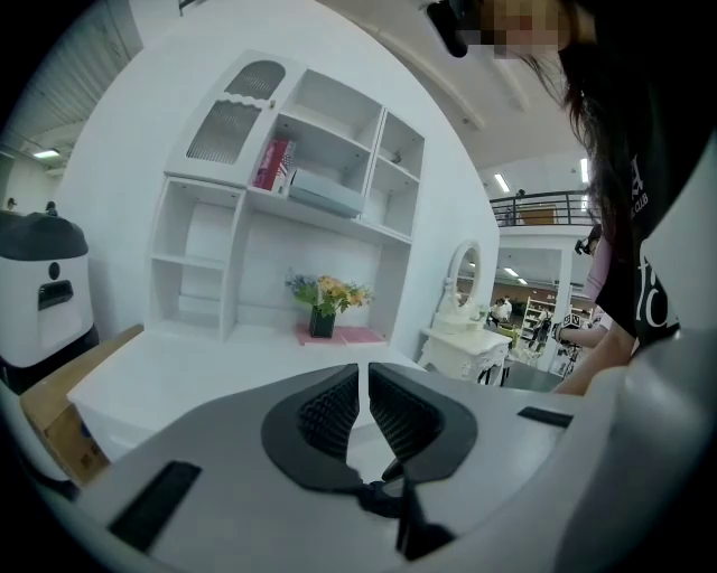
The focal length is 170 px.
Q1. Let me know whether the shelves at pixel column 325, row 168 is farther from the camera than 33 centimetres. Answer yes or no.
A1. Yes.

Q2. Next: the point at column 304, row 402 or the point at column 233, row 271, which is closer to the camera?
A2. The point at column 304, row 402.

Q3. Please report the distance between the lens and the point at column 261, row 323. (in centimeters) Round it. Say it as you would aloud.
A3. Sixty-eight centimetres.

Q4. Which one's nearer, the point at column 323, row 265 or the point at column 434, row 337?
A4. The point at column 323, row 265.

